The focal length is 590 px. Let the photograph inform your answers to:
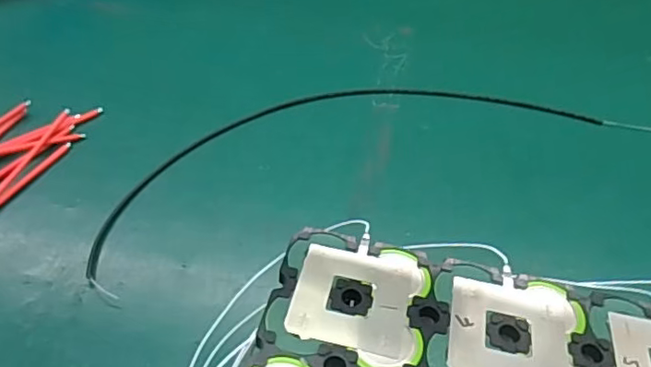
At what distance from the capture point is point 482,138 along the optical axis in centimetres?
58.2

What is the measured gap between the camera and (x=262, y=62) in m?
0.684

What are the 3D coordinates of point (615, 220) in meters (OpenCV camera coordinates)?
(0.258, 0.033, 0.523)

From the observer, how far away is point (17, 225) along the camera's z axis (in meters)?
0.489

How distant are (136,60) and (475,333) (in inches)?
21.79

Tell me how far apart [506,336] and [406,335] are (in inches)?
1.71

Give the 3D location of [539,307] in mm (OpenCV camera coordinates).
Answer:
(95, 55, 260)

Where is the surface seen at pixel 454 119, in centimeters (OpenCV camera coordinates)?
(13.3, -6.6, 60.6)

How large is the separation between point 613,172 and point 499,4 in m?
0.331

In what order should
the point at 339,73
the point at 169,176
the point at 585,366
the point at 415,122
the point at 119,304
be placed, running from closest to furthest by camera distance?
the point at 585,366, the point at 119,304, the point at 169,176, the point at 415,122, the point at 339,73

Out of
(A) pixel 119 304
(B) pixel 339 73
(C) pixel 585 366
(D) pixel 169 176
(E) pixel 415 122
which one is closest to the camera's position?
(C) pixel 585 366

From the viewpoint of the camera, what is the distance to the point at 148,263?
0.464m

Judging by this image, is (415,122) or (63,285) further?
(415,122)

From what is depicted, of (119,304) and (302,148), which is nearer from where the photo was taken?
(119,304)

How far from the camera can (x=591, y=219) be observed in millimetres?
521

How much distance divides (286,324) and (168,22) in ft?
1.932

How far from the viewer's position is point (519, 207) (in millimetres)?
520

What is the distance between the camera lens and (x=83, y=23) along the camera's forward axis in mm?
726

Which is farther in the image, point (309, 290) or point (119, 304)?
point (119, 304)

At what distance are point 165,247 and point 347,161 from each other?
0.607 feet

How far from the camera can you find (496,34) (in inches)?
29.11

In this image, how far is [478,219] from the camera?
50.3 centimetres

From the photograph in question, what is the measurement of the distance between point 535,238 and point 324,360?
1.030 feet
